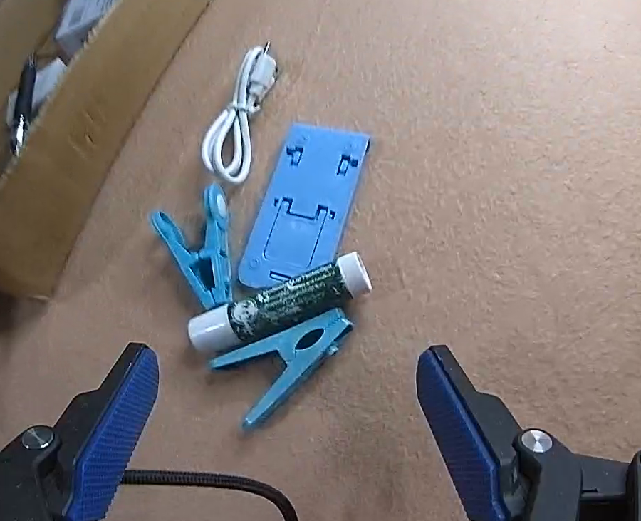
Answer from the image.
the spot at pixel (409,182) observed depth (meters) = 0.184
3D dist the spot at pixel (377,110) to the spot at pixel (38,435) (meters) = 0.187
the spot at pixel (558,243) or the spot at pixel (377,110) nearer camera = spot at pixel (558,243)
the spot at pixel (149,430)–the spot at pixel (333,348) distance (meters) = 0.086
the spot at pixel (559,58) depth estimate (meters) = 0.191
the spot at pixel (333,348) vs the spot at pixel (38,435) closest = spot at pixel (38,435)
